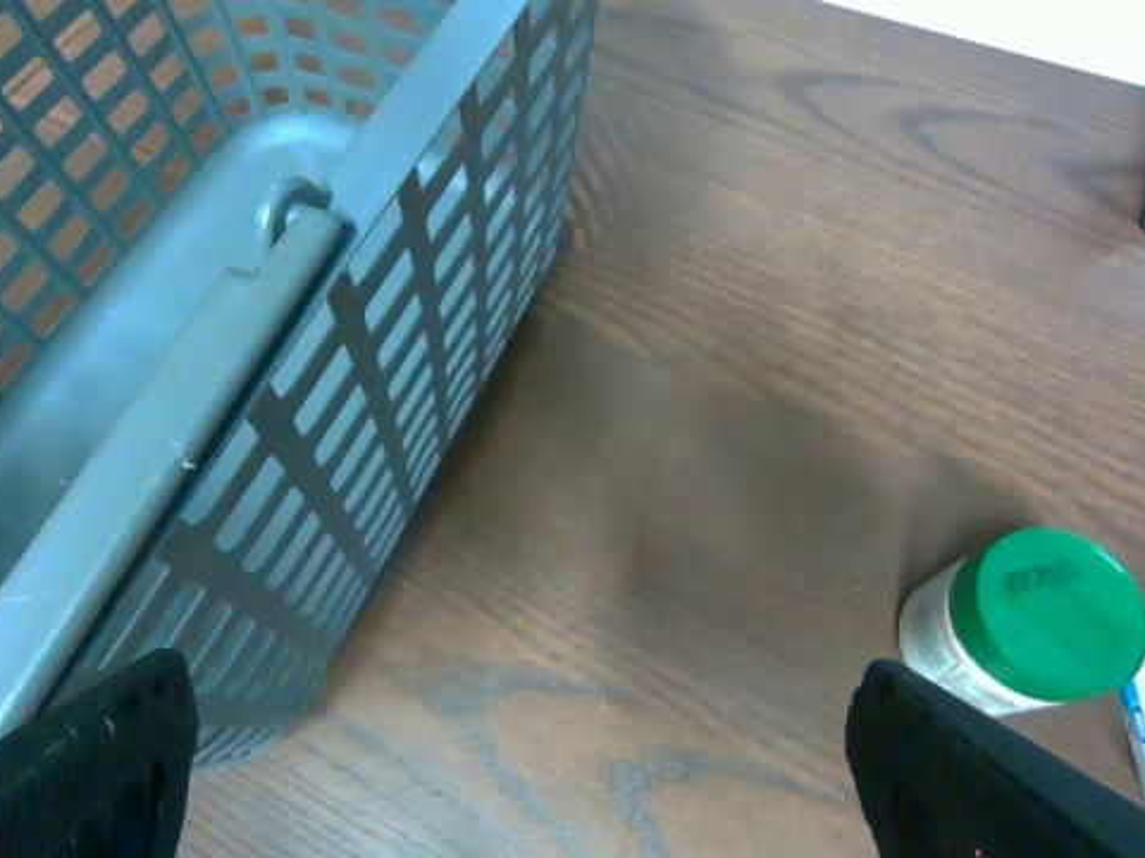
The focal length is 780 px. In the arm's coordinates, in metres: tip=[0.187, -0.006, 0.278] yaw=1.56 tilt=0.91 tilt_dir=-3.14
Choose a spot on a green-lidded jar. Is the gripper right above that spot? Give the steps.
Green-lidded jar: at (1024, 628)
Going straight down, the gripper lands at: (528, 781)
Offset right in the image ~ 0.191 m
Offset up in the image ~ 0.053 m
Image right, in the arm's axes = (cos(yaw), sin(yaw)) = (cos(1.56), sin(1.56)) = (0.011, 1.000)
Image up, in the arm's axes = (-sin(yaw), cos(yaw)) = (-1.000, 0.011)
Move = offset right * image right + offset up * image up = 0.191 * (0.011, 1.000) + 0.053 * (-1.000, 0.011) = (-0.051, 0.192) m
New position = tip + move = (0.187, -0.006) + (-0.051, 0.192) = (0.136, 0.186) m
Distance to move = sqrt((-0.051)**2 + 0.192**2) = 0.199 m
Lined up (within 0.02 m)? 0.199 >= 0.02, so no
